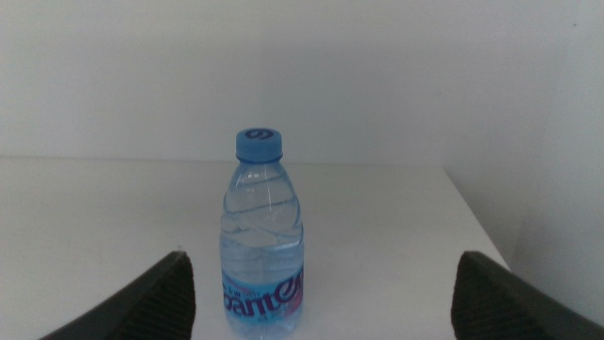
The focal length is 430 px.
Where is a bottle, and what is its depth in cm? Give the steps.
Pixel: (260, 221)
Edges: (221, 234), (303, 234)
Size in the image = 303 - 221 = 82 px
Actual size ≈ 6.3 cm
Depth = focal length × actual size / size in the image = 430 × 6.3 / 82 = 33.0 cm
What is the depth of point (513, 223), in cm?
71.2
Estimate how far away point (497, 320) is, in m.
0.096
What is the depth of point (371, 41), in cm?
58.5
